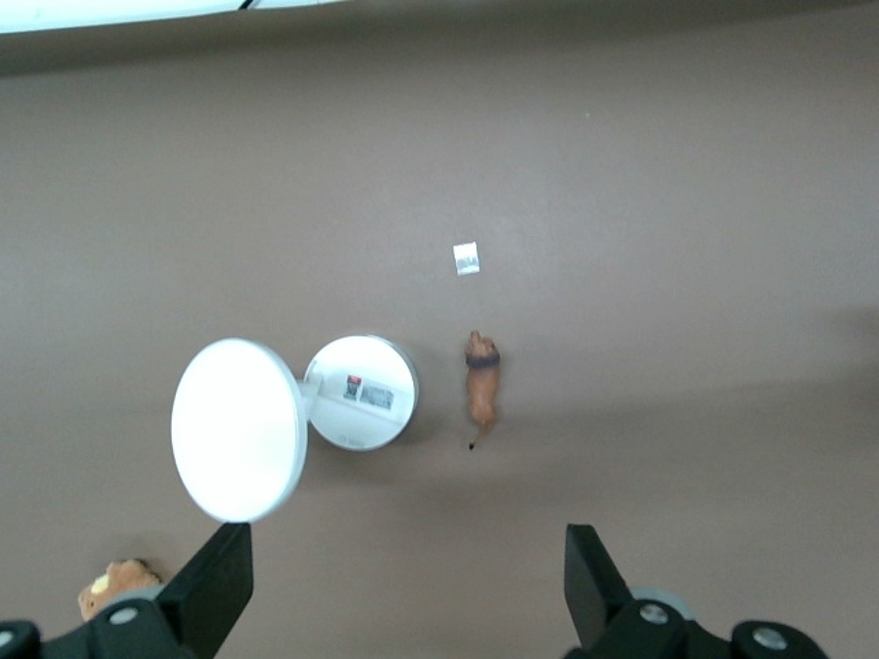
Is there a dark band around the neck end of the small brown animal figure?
Yes, it has a dark band near its head.
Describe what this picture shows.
Two black gripper fingers reach in from the bottom over a plain greyish-brown surface holding a white two-disc object, a small brown animal figure, a little white tag and a partly hidden light brown toy.
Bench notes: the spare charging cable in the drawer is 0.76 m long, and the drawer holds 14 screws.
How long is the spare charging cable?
The spare charging cable is 0.76 m long.
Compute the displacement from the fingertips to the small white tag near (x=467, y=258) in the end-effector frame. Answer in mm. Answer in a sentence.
Move the gripper 35 mm to the right, 108 mm up and 412 mm forward.
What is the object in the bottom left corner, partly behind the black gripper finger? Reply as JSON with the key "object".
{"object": "light brown toy, partly hidden"}
